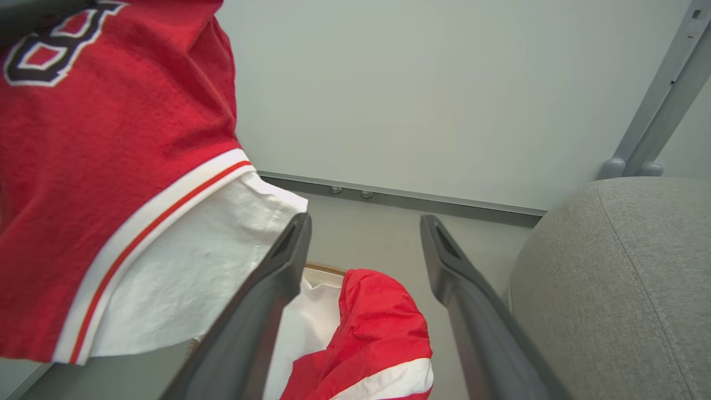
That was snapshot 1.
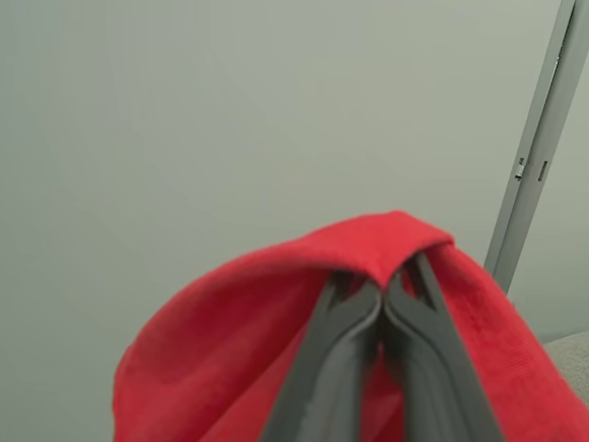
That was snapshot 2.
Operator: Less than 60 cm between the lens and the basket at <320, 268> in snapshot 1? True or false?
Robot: true
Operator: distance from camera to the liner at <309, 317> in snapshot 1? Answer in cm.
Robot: 49.2 cm
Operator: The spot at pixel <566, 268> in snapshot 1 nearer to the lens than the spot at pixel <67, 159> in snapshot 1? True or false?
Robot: false
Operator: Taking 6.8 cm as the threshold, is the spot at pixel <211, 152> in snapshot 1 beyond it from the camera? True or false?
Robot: true
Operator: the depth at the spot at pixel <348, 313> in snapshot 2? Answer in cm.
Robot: 7.9 cm
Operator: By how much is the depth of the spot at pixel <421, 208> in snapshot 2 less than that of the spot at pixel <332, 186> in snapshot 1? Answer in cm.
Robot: 16.0 cm
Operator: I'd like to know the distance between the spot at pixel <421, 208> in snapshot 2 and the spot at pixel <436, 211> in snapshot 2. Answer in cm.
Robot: 3.0 cm
